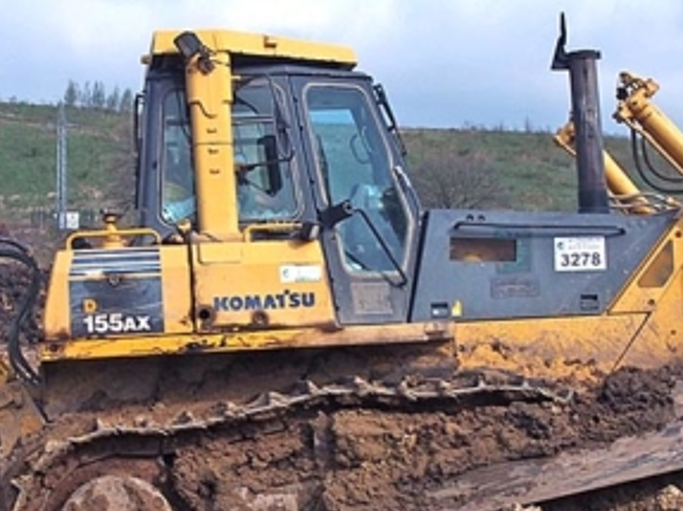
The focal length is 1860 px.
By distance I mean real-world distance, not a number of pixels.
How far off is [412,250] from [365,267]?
0.87 ft

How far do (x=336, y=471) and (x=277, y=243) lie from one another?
105cm

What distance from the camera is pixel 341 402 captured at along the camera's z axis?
8209mm

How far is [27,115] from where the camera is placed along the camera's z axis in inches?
2650

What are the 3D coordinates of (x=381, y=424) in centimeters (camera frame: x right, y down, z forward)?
(18, 74, 817)

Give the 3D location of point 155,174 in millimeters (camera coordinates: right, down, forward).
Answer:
(-870, -379, 8794)

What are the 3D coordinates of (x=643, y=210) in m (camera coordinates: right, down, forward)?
(1.60, -0.24, 9.78)

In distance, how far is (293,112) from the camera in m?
8.64

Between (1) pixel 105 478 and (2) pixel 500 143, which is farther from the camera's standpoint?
(2) pixel 500 143

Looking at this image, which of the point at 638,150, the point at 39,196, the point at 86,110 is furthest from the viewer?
the point at 86,110

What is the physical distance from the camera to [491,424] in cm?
816

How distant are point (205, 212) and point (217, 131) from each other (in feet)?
1.21

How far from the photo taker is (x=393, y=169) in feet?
28.8

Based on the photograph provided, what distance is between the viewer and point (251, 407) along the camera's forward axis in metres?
8.11

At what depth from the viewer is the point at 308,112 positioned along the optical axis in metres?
8.67

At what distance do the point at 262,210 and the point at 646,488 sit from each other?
2.14 metres

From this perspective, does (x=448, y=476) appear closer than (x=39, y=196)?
Yes

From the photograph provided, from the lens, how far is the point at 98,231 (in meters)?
8.64

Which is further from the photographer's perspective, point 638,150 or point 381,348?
point 638,150

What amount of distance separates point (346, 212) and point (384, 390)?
2.85 feet

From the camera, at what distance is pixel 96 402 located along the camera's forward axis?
8.62 meters

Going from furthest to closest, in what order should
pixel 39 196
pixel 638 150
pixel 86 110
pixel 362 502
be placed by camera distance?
1. pixel 86 110
2. pixel 39 196
3. pixel 638 150
4. pixel 362 502

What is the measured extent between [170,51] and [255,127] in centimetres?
53
